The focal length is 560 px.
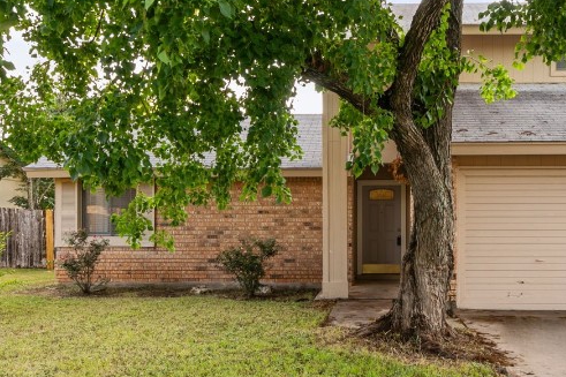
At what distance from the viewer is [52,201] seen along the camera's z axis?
20431 millimetres

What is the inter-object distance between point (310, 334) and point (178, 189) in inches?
108

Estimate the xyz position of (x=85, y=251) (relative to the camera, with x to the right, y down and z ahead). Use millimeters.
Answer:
(-3674, 1193, 11559)

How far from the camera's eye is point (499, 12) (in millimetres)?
6521

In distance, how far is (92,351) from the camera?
21.9 feet

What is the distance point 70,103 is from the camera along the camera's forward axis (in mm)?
5846

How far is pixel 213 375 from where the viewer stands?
216 inches

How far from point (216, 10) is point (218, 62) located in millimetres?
457

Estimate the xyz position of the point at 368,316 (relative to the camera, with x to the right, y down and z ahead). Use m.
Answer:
(1.27, 1.83, 8.04)

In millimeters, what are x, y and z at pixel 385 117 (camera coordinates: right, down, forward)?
(1013, -695, 5298)

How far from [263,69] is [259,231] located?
7.01 metres

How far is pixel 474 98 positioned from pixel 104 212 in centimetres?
782

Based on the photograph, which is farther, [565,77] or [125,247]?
[125,247]

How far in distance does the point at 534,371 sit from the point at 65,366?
15.3 ft

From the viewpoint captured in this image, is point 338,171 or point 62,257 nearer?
point 338,171

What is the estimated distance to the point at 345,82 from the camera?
18.8 ft

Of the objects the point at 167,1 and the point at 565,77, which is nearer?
the point at 167,1

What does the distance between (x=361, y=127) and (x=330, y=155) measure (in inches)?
167

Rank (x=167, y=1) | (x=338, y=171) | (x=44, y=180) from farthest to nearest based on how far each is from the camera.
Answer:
(x=44, y=180) → (x=338, y=171) → (x=167, y=1)

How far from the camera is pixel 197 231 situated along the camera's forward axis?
11.8m

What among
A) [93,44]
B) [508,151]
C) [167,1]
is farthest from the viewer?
[508,151]

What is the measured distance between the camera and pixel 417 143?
19.7 feet

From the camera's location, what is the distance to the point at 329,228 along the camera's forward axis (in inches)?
383
